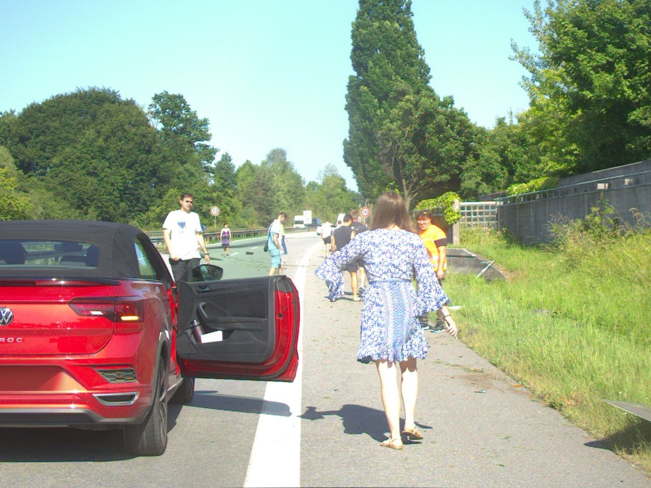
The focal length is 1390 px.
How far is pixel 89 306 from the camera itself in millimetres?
8397

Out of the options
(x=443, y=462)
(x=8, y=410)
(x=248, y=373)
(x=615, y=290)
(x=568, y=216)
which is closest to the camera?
(x=8, y=410)

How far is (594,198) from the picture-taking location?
34.3 meters

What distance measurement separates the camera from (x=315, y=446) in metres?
9.52

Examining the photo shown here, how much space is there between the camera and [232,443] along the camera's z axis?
9.64 m

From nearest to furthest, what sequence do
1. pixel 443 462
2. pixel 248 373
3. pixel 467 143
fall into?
1. pixel 443 462
2. pixel 248 373
3. pixel 467 143

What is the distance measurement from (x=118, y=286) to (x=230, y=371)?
2.54 meters

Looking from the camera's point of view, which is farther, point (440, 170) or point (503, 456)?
point (440, 170)

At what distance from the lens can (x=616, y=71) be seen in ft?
108

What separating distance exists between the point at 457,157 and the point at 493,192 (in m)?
2.54

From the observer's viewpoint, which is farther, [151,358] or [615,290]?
[615,290]

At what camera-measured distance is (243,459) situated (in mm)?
8950

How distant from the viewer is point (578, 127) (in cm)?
4040

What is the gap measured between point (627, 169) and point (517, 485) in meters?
23.6

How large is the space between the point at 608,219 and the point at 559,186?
787cm

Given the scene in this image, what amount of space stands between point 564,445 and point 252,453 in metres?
2.16

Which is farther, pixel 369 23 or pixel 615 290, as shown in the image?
pixel 369 23

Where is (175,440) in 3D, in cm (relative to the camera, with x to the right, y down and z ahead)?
(-103, 134, 959)

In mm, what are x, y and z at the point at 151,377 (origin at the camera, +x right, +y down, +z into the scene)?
(-1053, 801, 8414)

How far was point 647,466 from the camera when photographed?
29.2 feet

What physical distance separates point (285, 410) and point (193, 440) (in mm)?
1657

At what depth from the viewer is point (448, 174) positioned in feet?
180

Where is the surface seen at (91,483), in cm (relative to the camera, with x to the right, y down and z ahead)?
(-138, 141, 824)
